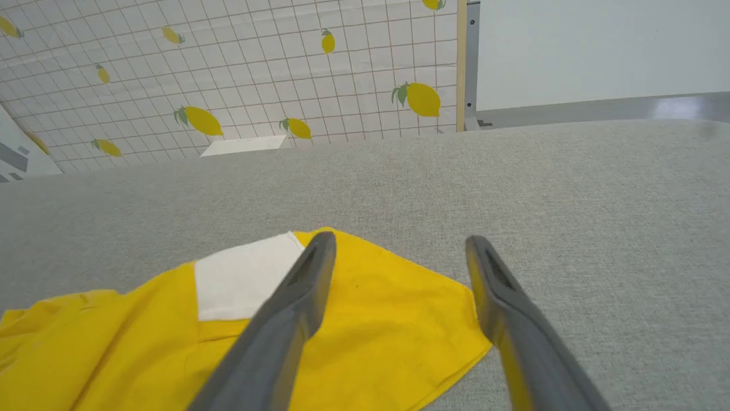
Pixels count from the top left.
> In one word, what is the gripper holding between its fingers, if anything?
Nothing
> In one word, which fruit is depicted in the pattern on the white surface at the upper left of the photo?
Lemon
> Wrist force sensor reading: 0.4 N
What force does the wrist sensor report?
The wrist sensor reports a force of 0.4 N.
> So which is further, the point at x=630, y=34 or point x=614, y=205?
The point at x=630, y=34 is farther.
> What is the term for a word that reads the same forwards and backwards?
Such a word is called a palindrome.
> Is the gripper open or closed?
The gripper is open.
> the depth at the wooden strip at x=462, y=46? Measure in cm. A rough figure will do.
Approximately 71 cm.
